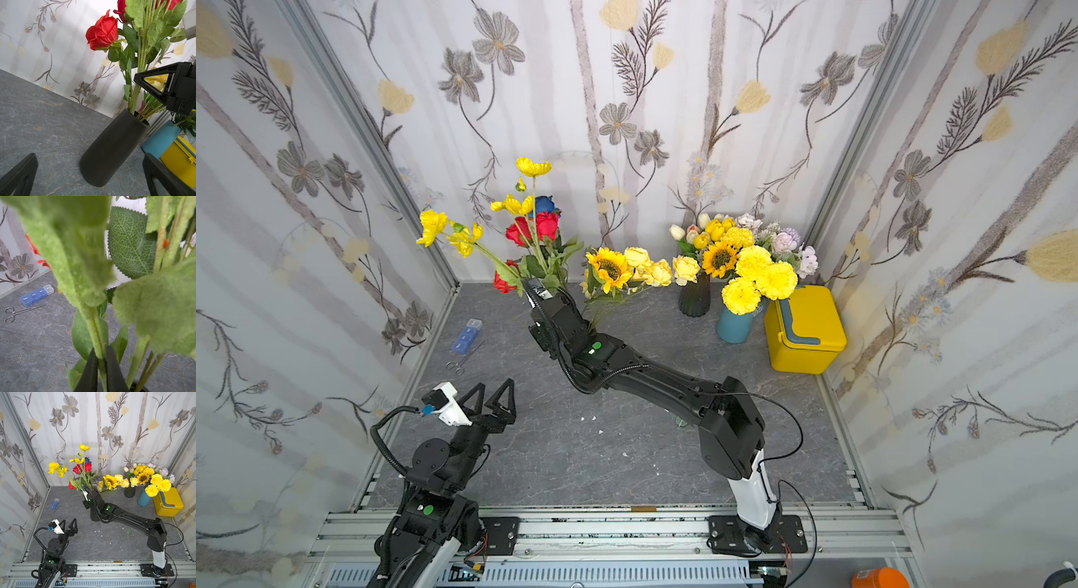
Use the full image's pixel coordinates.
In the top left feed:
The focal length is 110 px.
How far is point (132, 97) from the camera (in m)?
0.25
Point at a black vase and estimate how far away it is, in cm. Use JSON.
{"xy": [112, 149], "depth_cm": 25.7}
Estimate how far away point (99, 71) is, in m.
0.63
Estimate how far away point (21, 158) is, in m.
0.25
